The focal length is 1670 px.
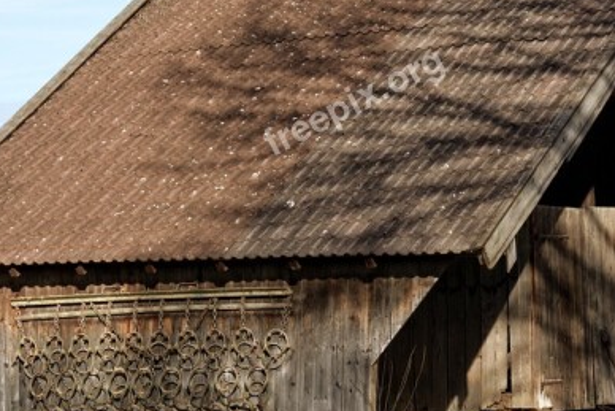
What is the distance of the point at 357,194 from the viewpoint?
21734mm

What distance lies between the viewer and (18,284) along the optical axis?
24.0 metres

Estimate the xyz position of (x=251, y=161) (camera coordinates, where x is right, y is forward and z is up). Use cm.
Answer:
(-80, 2378, 63)

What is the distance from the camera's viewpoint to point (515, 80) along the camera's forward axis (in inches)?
887

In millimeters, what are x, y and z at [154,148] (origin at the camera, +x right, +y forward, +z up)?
(-2293, 25180, 858)

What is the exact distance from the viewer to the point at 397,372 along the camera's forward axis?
2287 centimetres

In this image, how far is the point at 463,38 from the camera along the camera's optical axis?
24.3 m

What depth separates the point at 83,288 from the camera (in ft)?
76.9

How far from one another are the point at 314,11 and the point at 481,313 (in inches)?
270

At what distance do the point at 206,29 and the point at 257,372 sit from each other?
25.2ft

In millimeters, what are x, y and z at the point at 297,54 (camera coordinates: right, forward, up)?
(-160, 25765, 2326)

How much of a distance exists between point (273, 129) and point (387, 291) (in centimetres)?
425

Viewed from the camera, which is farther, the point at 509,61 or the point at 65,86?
the point at 65,86

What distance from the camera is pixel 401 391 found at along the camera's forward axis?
2263 centimetres

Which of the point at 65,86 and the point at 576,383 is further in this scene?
the point at 65,86

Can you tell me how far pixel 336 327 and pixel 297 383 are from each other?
1026mm

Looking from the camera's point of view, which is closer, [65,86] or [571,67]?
[571,67]

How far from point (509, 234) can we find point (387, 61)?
18.6 ft

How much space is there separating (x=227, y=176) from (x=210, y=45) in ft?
14.4

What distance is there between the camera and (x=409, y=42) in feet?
81.3

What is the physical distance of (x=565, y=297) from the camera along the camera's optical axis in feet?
75.7
